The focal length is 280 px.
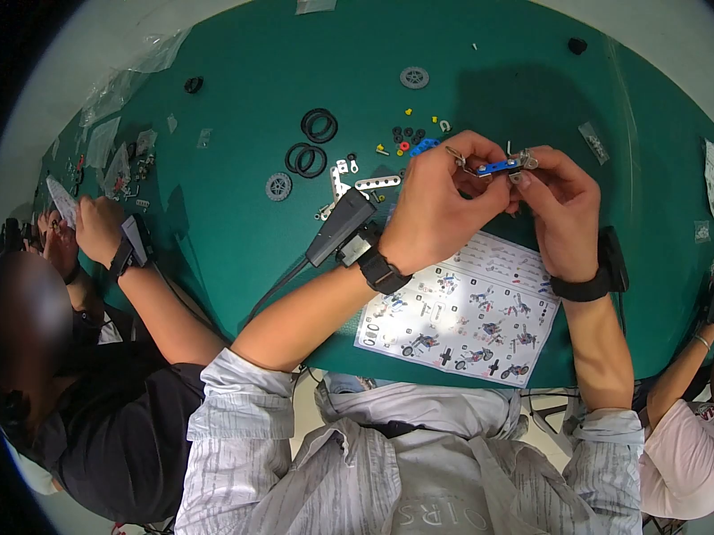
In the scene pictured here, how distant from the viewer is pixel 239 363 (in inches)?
10.26

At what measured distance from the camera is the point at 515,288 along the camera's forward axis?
0.276 meters

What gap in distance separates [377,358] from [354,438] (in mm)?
116

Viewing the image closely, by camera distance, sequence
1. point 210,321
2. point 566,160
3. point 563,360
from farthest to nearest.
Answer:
point 210,321 → point 563,360 → point 566,160

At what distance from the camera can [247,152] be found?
0.328 meters

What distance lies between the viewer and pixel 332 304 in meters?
0.243

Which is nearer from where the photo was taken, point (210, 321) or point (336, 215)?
point (336, 215)

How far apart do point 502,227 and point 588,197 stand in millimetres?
110

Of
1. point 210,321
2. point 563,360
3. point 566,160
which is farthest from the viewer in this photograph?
point 210,321

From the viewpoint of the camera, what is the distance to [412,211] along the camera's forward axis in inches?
8.10

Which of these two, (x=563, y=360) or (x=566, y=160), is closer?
(x=566, y=160)

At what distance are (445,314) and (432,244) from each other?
119 mm

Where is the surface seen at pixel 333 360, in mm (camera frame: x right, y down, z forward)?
(-32, 118, 339)

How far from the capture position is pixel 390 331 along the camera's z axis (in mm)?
310

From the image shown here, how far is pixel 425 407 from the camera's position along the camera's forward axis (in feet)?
1.238

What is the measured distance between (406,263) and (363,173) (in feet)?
0.432

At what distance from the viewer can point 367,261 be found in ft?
0.737

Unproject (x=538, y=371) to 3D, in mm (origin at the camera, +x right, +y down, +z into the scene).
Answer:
(229, 133, 277)

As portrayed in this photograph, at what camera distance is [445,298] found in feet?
0.953

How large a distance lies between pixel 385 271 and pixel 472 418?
1.066 ft

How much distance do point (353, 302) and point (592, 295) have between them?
9.25 inches

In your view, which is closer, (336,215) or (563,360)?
(336,215)

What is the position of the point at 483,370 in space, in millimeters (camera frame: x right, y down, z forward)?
(152, 126, 294)
